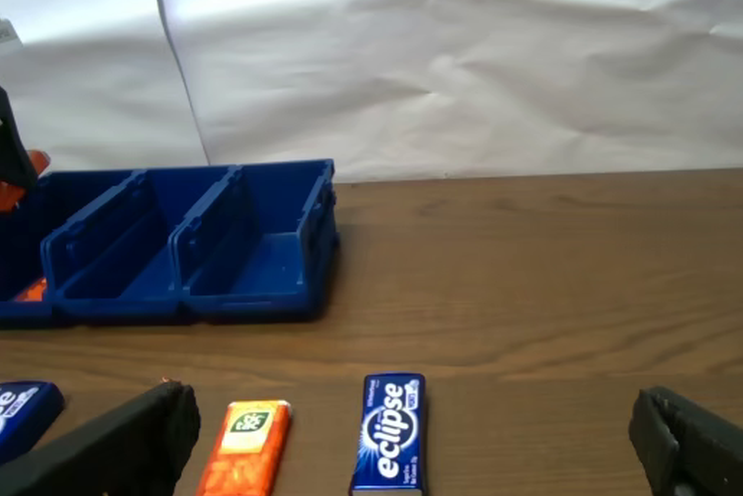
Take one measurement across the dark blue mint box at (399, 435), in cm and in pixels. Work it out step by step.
Actual size: about 3.6 cm
Edges: (360, 435), (425, 435)
Apparent size = 425 - 360 = 65 px
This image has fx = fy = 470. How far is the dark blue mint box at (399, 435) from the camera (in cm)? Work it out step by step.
Distance = focal length * actual size / apparent size = 470 * 3.6 / 65 = 26.0 cm
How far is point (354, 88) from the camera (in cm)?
54.9
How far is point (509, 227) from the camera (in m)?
0.503
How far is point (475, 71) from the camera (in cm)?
53.8
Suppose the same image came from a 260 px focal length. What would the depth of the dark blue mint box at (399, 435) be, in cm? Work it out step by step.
Distance = focal length * actual size / apparent size = 260 * 3.6 / 65 = 14.4 cm
